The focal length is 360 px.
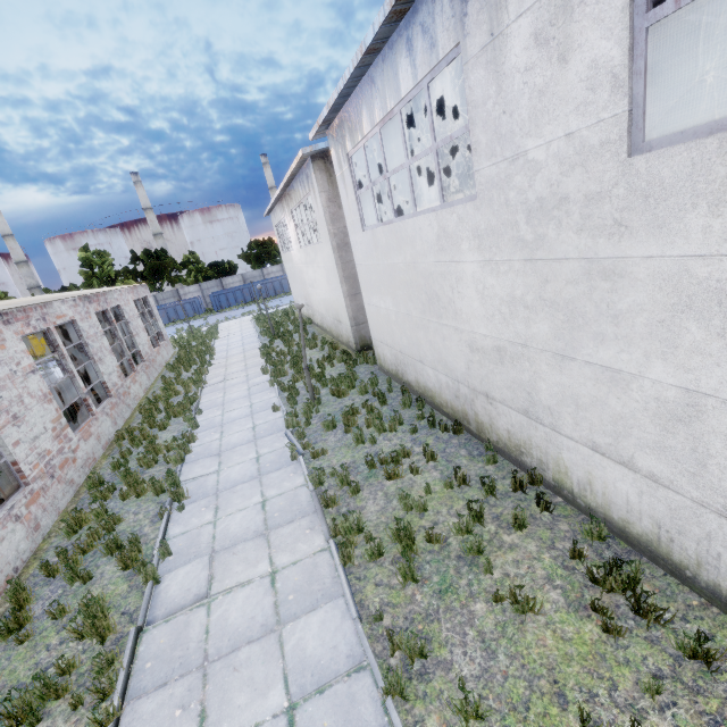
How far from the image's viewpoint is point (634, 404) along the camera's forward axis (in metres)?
4.31

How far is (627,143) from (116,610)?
9.34 metres

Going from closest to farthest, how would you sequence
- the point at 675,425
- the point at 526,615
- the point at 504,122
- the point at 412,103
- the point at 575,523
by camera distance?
1. the point at 675,425
2. the point at 526,615
3. the point at 504,122
4. the point at 575,523
5. the point at 412,103

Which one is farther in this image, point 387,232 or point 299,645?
point 387,232

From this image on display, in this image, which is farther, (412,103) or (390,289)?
(412,103)

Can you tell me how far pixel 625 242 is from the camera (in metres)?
3.84

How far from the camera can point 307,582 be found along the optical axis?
18.5 feet

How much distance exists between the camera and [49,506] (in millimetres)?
8781

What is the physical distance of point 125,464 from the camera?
1084cm

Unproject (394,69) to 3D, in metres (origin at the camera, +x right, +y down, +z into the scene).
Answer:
(0.58, -5.48, 6.79)

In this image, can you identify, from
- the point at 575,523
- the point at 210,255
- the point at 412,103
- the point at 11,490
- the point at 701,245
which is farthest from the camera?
the point at 210,255

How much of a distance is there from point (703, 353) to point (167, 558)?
853 cm

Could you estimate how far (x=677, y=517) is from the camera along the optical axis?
4.24 meters

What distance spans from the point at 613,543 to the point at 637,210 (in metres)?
4.41

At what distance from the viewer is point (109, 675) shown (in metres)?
4.66

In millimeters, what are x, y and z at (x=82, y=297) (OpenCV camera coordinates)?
(-11088, -2621, 14336)

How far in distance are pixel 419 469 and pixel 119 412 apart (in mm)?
12659

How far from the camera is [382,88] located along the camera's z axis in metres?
7.39

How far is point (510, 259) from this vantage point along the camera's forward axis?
5.48 metres

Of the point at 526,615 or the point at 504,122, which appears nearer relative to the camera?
the point at 526,615

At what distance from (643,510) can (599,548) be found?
0.90 m

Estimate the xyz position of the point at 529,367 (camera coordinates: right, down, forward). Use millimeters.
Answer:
(2665, 64, 5820)

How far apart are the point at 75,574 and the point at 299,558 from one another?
431 cm
